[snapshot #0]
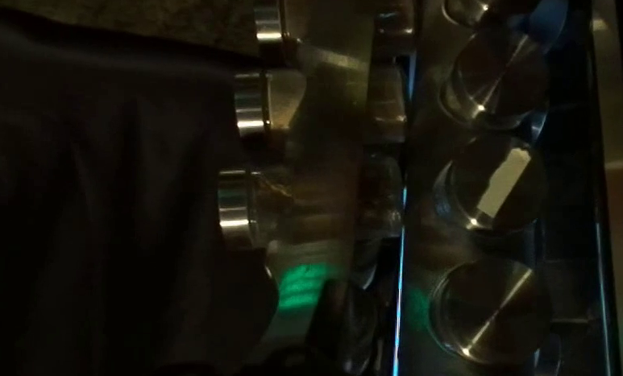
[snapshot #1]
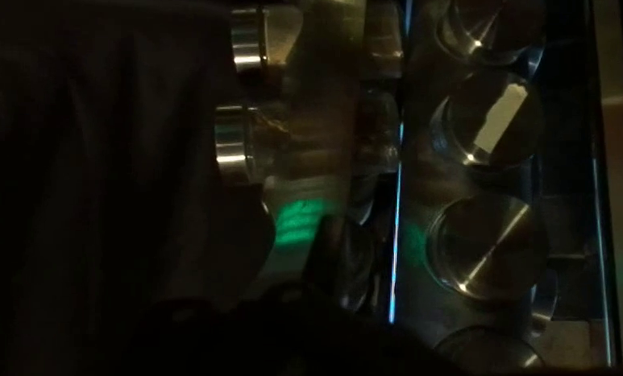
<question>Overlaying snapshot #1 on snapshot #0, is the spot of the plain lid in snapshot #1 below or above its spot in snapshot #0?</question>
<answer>above</answer>
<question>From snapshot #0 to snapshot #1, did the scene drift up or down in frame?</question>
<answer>up</answer>
